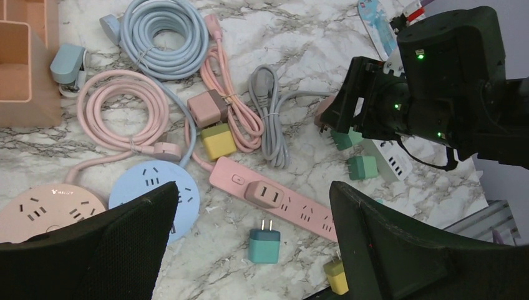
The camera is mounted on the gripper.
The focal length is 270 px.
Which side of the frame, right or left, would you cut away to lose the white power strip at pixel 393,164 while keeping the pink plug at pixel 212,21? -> right
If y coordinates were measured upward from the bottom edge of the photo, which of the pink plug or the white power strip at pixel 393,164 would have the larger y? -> the pink plug
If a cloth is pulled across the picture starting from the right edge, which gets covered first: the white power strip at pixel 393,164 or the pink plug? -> the white power strip
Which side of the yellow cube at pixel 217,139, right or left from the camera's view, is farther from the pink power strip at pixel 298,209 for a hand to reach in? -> left
